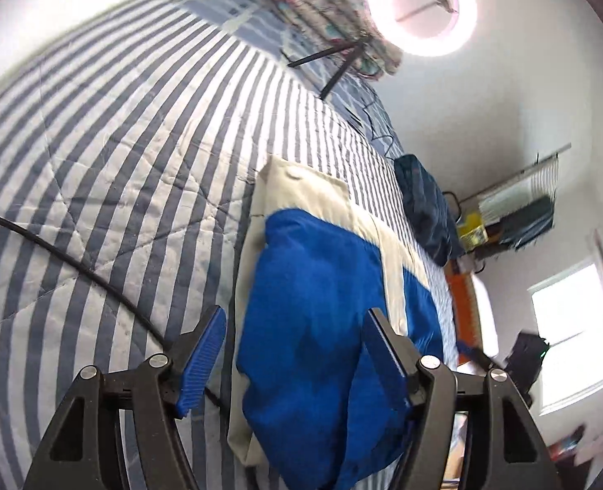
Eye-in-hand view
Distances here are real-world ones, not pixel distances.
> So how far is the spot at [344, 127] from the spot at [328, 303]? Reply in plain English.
It's about 444 mm.
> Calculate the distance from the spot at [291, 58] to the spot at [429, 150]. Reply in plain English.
I'd say 1695 mm.
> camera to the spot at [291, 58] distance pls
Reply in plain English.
Its depth is about 514 mm.
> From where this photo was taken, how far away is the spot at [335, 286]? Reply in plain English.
Maybe 187 mm.
